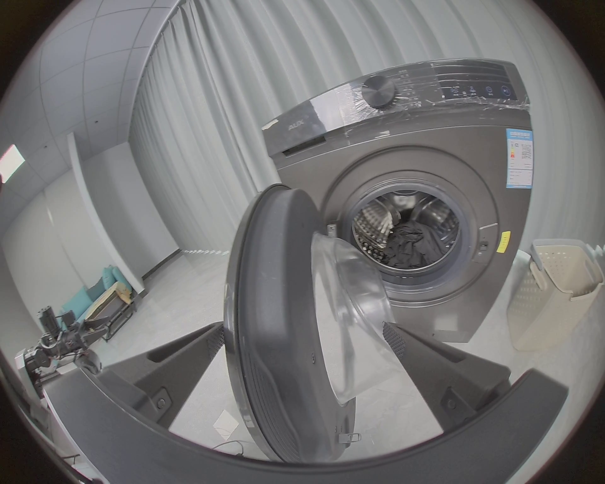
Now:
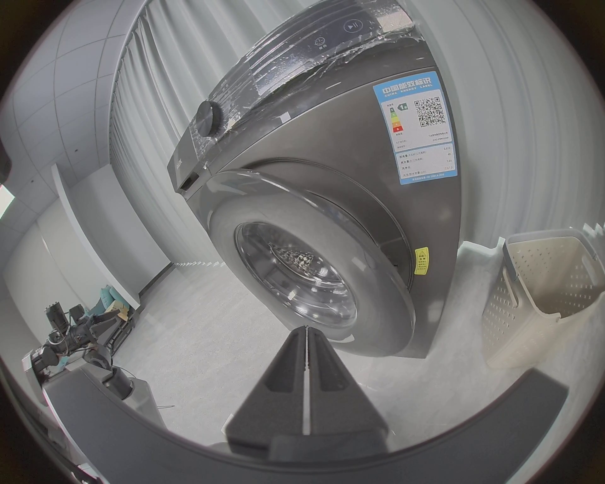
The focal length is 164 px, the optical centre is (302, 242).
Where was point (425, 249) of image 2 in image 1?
[509, 232]
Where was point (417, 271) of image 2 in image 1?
[498, 250]
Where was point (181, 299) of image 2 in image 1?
[194, 287]
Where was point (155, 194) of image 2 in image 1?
[178, 175]
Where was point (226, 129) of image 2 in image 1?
[401, 109]
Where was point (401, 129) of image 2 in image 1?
[513, 156]
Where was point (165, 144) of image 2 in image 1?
[204, 122]
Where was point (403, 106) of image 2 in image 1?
[517, 144]
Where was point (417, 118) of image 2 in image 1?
[521, 153]
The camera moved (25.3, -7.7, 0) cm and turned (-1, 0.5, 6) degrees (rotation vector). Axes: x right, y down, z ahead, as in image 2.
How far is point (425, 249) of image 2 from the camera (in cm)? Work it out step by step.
Same point in image 1: (509, 232)
Lens distortion: too large to triangulate
Depth by eye: about 19.7 cm
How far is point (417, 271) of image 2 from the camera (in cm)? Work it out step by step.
Same point in image 1: (498, 250)
Lens distortion: too large to triangulate
Depth by eye: about 22.5 cm
